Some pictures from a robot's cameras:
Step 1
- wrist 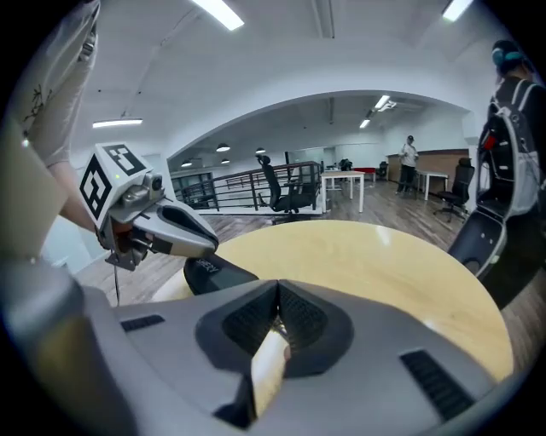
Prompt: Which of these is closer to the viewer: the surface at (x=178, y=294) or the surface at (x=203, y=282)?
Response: The surface at (x=203, y=282)

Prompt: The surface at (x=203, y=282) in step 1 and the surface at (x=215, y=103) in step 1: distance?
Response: 3.50 m

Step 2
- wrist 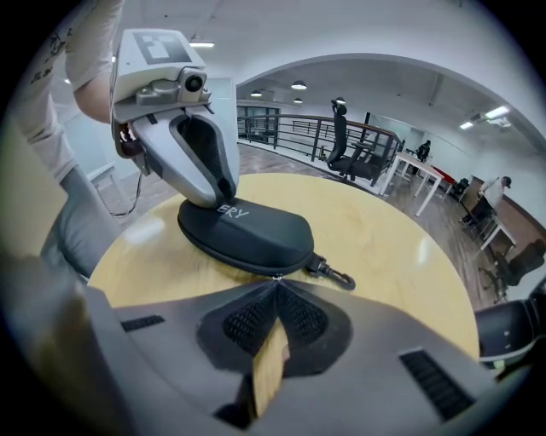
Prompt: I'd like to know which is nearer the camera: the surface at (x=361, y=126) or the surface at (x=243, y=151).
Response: The surface at (x=361, y=126)

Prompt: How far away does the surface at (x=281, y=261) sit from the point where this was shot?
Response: 0.11 m

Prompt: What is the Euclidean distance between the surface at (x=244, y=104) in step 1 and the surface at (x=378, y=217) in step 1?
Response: 3.36 m

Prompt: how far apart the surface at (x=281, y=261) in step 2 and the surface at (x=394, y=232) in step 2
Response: 0.22 m

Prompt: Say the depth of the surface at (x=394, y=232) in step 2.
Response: 0.18 m

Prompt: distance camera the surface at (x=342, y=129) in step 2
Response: 1.36 m

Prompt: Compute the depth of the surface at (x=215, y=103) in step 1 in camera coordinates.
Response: 2.15 m

